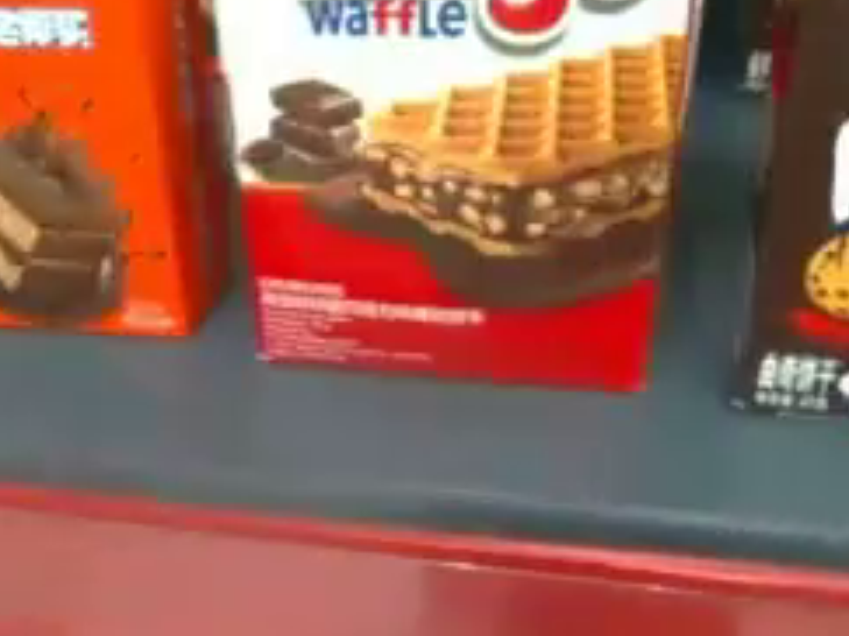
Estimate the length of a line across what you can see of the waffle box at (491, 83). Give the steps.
Real size ≈ 9.6 cm
Edge pixels: (232, 83), (686, 83)
Apparent size = 686 - 232 = 454 px
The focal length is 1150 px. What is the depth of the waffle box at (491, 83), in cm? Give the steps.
Distance = focal length · real size / apparent size = 1150 · 9.6 / 454 = 24.3 cm
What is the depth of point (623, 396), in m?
0.276
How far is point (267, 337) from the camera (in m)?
0.294
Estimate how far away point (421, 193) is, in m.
0.259
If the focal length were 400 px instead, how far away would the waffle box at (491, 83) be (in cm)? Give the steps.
Distance = focal length · real size / apparent size = 400 · 9.6 / 454 = 8.5 cm
